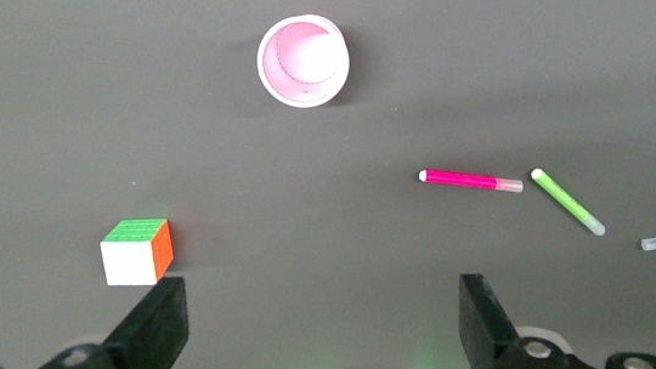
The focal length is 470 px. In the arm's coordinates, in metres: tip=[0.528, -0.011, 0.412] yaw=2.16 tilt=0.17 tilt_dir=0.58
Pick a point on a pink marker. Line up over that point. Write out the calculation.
Pink marker: at (439, 177)
Spot straight below the gripper: (346, 92)
Error right in the image ≈ 0.114 m
Error up in the image ≈ -0.110 m
Image right, in the arm's axes = (cos(yaw), sin(yaw)) = (cos(2.16), sin(2.16)) = (-0.556, 0.831)
Image up, in the arm's axes = (-sin(yaw), cos(yaw)) = (-0.831, -0.556)
Move = error right * image right + error up * image up = 0.114 * (-0.556, 0.831) + (-0.110) * (-0.831, -0.556) = (0.028, 0.156) m
Target = tip + move = (0.528, -0.011) + (0.028, 0.156) = (0.556, 0.145) m
Distance to move = sqrt(0.028^2 + 0.156^2) = 0.158 m
Lined up already (within 0.02 m)? 0.158 >= 0.02, so no
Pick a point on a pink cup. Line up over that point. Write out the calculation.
Pink cup: at (304, 54)
Spot straight below the gripper: (346, 92)
Error right in the image ≈ -0.048 m
Error up in the image ≈ 0.049 m
Image right, in the arm's axes = (cos(yaw), sin(yaw)) = (cos(2.16), sin(2.16)) = (-0.556, 0.831)
Image up, in the arm's axes = (-sin(yaw), cos(yaw)) = (-0.831, -0.556)
Move = error right * image right + error up * image up = -0.048 * (-0.556, 0.831) + 0.049 * (-0.831, -0.556) = (-0.014, -0.067) m
Target = tip + move = (0.528, -0.011) + (-0.014, -0.067) = (0.514, -0.078) m
Distance to move = sqrt((-0.014)^2 + (-0.067)^2) = 0.068 m
Lined up already (within 0.02 m)? 0.068 >= 0.02, so no
